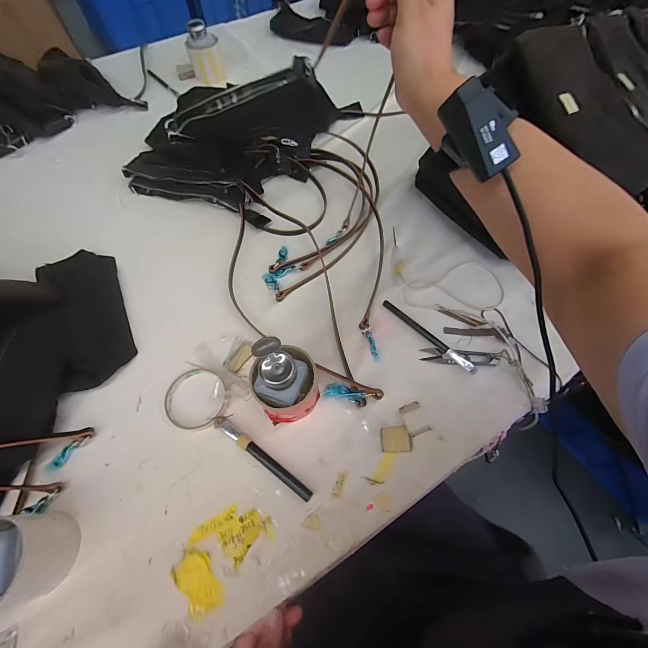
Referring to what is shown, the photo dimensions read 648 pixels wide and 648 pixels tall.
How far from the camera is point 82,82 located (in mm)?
712

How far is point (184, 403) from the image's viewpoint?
0.41m

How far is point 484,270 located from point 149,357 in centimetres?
53.8

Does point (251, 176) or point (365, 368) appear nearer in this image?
point (365, 368)

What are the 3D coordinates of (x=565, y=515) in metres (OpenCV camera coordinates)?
(0.643, 0.508, 0.817)

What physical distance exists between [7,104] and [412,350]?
3.202ft

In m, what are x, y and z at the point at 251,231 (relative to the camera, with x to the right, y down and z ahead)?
(-0.131, -0.167, 0.552)

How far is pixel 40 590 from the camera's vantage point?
32.6 centimetres

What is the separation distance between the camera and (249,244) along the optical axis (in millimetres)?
542

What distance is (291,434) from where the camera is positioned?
0.40 m

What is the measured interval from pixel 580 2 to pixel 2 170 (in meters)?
1.39

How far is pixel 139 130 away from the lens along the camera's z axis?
2.321 feet

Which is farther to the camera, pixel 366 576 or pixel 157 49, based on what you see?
pixel 157 49

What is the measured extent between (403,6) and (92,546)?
634mm

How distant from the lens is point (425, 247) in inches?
20.52

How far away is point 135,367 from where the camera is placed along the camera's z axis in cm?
44.7

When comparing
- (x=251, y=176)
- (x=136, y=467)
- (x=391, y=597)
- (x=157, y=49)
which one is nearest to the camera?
(x=136, y=467)

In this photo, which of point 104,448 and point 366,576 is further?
point 366,576

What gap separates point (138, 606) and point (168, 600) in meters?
0.03

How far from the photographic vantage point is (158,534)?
0.35m

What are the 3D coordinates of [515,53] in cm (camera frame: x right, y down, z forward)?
(24.7, -34.9, 39.6)

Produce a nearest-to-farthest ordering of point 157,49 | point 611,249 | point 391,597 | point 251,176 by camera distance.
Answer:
point 611,249, point 391,597, point 251,176, point 157,49

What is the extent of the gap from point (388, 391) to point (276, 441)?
0.16 m
